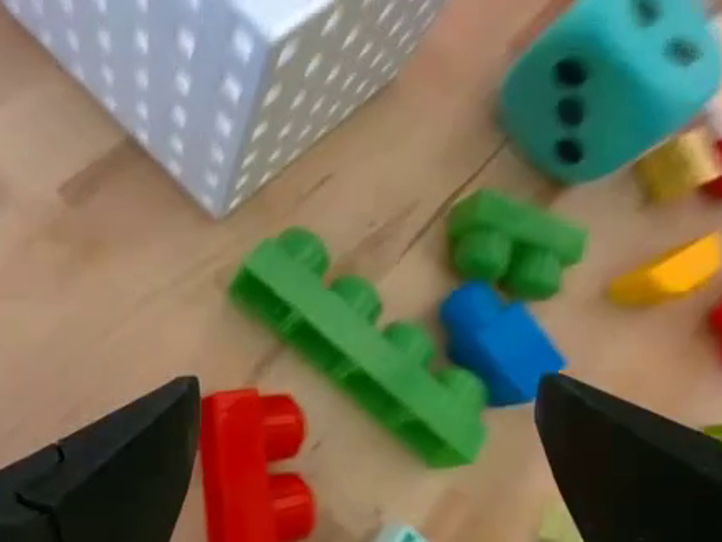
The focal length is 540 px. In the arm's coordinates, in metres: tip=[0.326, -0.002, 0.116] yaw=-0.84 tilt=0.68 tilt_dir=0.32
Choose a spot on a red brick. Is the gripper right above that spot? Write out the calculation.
Red brick: pixel (255, 476)
Going straight down, the gripper lands at: (269, 420)
Error right in the picture ≈ -0.007 m
Error up in the picture ≈ -0.021 m
Picture right, in the arm's axes = (cos(yaw), sin(yaw)) = (cos(-0.84), sin(-0.84)) = (0.667, -0.745)
Picture up, in the arm's axes = (-sin(yaw), cos(yaw)) = (0.745, 0.667)
Move = error right × picture right + error up × picture up = -0.007 × (0.667, -0.745) + (-0.021) × (0.745, 0.667) = (-0.020, -0.009) m
New position = tip + move = (0.326, -0.002) + (-0.020, -0.009) = (0.306, -0.011) m
Distance to move = √((-0.020)² + (-0.009)²) = 0.022 m
Lined up (within 0.02 m)? 0.022 ≥ 0.02, so no
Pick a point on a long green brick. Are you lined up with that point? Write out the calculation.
Long green brick: pixel (361, 351)
Going straight down, the gripper lands at: (269, 420)
Error right in the picture ≈ 0.036 m
Error up in the picture ≈ 0.028 m
Picture right, in the arm's axes = (cos(yaw), sin(yaw)) = (cos(-0.84), sin(-0.84)) = (0.667, -0.745)
Picture up, in the arm's axes = (-sin(yaw), cos(yaw)) = (0.745, 0.667)
Move = error right × picture right + error up × picture up = 0.036 × (0.667, -0.745) + 0.028 × (0.745, 0.667) = (0.045, -0.008) m
New position = tip + move = (0.326, -0.002) + (0.045, -0.008) = (0.371, -0.010) m
Distance to move = √(0.045² + (-0.008)²) = 0.046 m
Lined up (within 0.02 m)? 0.046 ≥ 0.02, so no
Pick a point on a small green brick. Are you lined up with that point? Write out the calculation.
Small green brick: pixel (516, 243)
Going straight down, the gripper lands at: (269, 420)
Error right in the picture ≈ 0.125 m
Error up in the picture ≈ 0.088 m
Picture right, in the arm's axes = (cos(yaw), sin(yaw)) = (cos(-0.84), sin(-0.84)) = (0.667, -0.745)
Picture up, in the arm's axes = (-sin(yaw), cos(yaw)) = (0.745, 0.667)
Move = error right × picture right + error up × picture up = 0.125 × (0.667, -0.745) + 0.088 × (0.745, 0.667) = (0.149, -0.034) m
New position = tip + move = (0.326, -0.002) + (0.149, -0.034) = (0.475, -0.036) m
Distance to move = √(0.149² + (-0.034)²) = 0.153 m
Lined up (within 0.02 m)? 0.153 ≥ 0.02, so no
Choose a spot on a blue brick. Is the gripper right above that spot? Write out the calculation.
Blue brick: pixel (496, 337)
Going straight down, the gripper lands at: (269, 420)
Error right in the picture ≈ 0.103 m
Error up in the picture ≈ 0.037 m
Picture right, in the arm's axes = (cos(yaw), sin(yaw)) = (cos(-0.84), sin(-0.84)) = (0.667, -0.745)
Picture up, in the arm's axes = (-sin(yaw), cos(yaw)) = (0.745, 0.667)
Move = error right × picture right + error up × picture up = 0.103 × (0.667, -0.745) + 0.037 × (0.745, 0.667) = (0.096, -0.052) m
New position = tip + move = (0.326, -0.002) + (0.096, -0.052) = (0.422, -0.054) m
Distance to move = √(0.096² + (-0.052)²) = 0.109 m
Lined up (within 0.02 m)? 0.109 ≥ 0.02, so no
